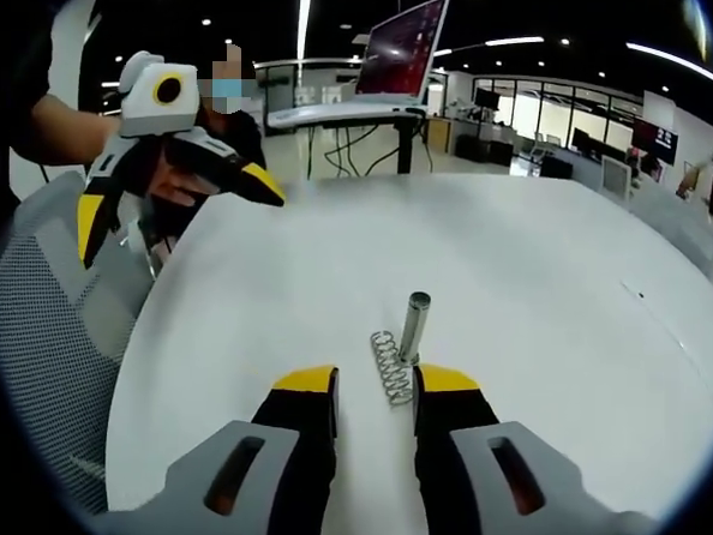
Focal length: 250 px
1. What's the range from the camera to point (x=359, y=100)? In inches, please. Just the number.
21.5
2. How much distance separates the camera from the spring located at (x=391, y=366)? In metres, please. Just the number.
0.160
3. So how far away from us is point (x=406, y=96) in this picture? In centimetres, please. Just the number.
36.8
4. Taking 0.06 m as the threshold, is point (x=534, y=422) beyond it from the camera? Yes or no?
yes
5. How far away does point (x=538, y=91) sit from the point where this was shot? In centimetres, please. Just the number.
336.0
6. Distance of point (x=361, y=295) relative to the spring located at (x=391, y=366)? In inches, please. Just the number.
3.0
